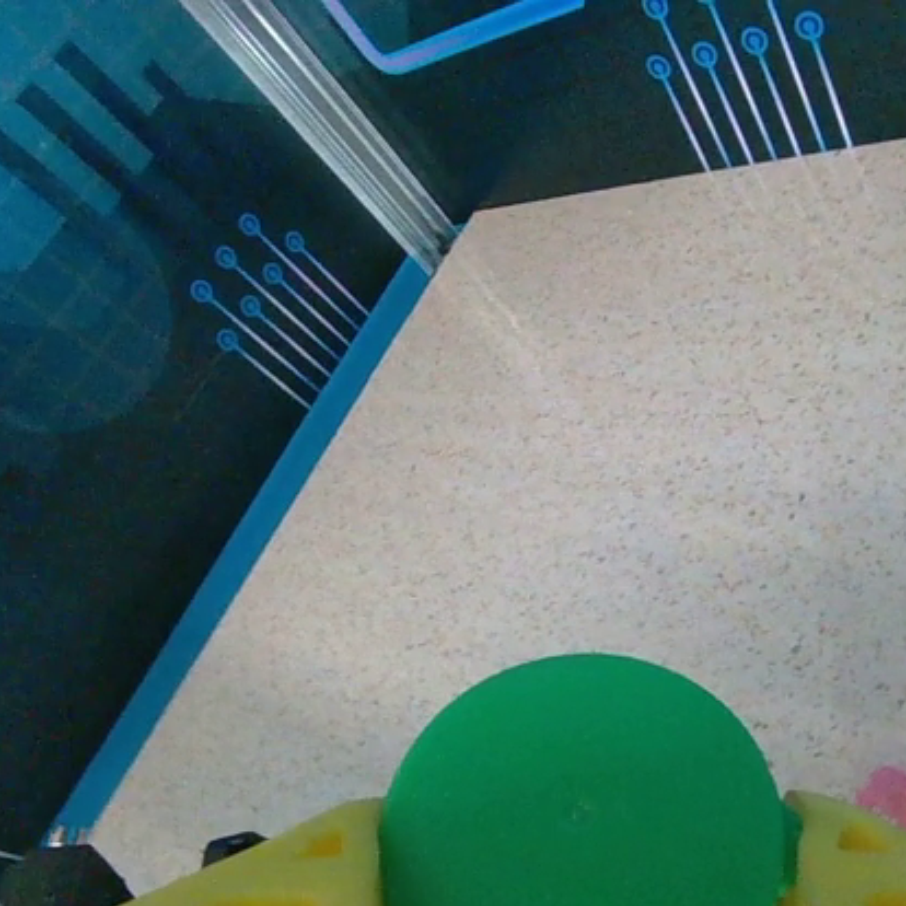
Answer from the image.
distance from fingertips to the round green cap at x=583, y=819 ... 0.014 metres
